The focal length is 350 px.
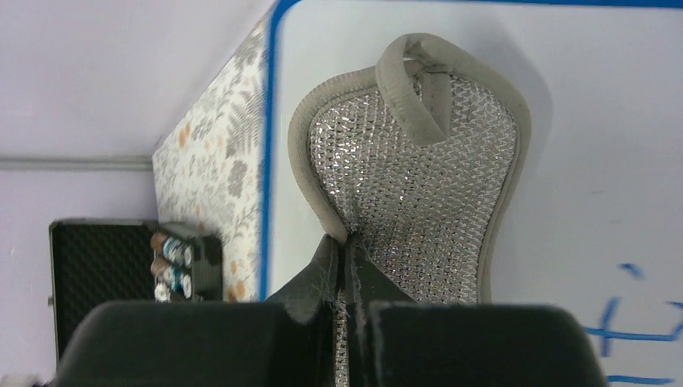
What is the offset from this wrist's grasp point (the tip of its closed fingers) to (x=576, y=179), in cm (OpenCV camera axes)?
(14.1, -2.9, 5.9)

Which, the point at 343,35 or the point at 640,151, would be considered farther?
the point at 343,35

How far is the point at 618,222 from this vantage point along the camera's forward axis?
7.63 inches

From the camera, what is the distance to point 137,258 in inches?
28.45

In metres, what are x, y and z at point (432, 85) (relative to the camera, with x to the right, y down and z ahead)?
(0.030, -0.038, 0.119)

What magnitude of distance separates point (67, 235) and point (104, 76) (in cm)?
35.8

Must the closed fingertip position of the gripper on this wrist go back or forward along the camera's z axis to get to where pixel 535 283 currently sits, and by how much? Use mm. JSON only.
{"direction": "forward", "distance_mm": 79}

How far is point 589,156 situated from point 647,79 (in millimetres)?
47

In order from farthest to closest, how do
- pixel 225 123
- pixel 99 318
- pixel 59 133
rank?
pixel 59 133
pixel 225 123
pixel 99 318

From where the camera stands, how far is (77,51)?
0.481 m

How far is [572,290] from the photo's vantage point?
213 mm

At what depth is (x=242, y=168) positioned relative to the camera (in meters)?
0.527

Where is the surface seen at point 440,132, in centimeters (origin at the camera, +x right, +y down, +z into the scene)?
(3.3, -2.2, 12.0)

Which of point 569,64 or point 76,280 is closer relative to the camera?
point 569,64

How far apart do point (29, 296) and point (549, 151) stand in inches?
38.50

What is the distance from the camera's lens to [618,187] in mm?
193

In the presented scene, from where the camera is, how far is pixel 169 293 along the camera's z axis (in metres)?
0.652

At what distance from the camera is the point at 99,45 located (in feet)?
1.577

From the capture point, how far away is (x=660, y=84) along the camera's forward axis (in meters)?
0.179

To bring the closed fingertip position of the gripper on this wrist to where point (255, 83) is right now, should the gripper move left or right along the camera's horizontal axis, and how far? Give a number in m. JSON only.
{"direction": "left", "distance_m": 0.124}

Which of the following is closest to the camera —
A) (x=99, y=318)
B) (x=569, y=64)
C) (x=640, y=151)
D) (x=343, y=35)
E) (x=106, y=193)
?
(x=99, y=318)

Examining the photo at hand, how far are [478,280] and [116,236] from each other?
77.6cm

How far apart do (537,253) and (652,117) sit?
0.098 m

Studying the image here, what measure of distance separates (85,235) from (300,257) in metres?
0.553

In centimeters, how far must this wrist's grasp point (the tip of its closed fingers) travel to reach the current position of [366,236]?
1.9

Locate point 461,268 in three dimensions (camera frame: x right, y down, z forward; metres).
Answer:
(0.049, 0.030, 0.147)
